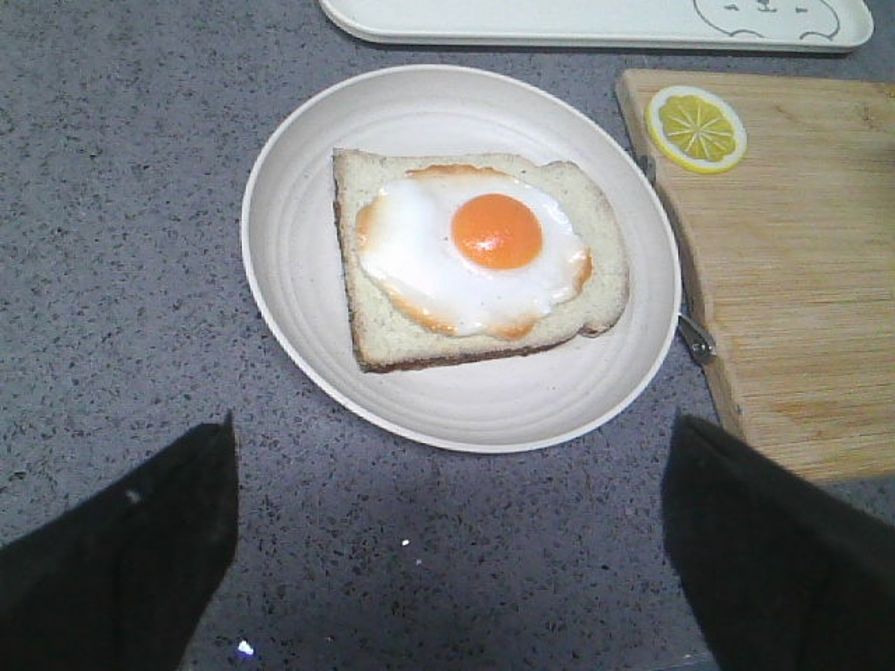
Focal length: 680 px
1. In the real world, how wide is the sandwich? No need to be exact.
135mm
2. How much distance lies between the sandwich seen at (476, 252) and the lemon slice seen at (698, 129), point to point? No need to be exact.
168mm
